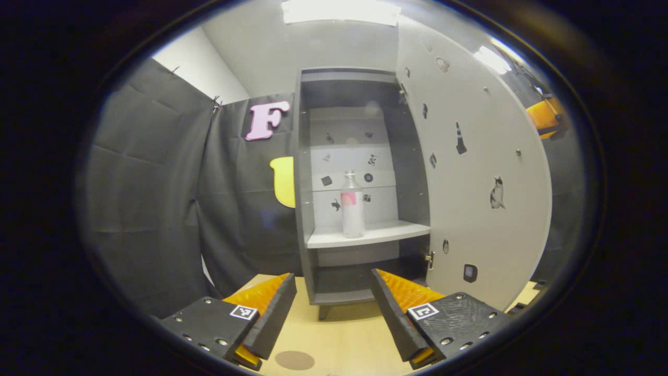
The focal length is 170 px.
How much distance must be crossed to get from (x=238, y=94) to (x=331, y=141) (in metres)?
2.685

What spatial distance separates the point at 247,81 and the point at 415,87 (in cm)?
312.1

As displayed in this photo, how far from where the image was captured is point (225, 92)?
172.6 centimetres

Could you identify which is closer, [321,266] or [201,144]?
[321,266]

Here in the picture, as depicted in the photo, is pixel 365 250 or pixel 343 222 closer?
pixel 343 222

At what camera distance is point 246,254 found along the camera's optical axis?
92.0 centimetres

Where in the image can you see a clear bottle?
[352,206]

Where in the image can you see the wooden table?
(339, 334)

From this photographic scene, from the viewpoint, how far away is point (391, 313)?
75 mm

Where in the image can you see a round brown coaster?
[295, 360]

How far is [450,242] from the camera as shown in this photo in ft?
1.048

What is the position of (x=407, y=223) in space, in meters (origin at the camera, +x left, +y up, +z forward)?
(-0.284, -0.140, 0.585)

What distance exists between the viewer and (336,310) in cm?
48.8

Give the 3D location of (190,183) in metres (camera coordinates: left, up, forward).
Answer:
(0.989, 0.059, 0.843)

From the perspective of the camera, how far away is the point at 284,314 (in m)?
0.095

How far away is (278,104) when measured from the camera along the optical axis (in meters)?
1.128

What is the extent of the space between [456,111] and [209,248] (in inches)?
57.03

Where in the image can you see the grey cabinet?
[305, 172]

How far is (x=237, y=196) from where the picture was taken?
3.133 ft

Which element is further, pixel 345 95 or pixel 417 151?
pixel 345 95

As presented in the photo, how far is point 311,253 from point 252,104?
1.374 metres
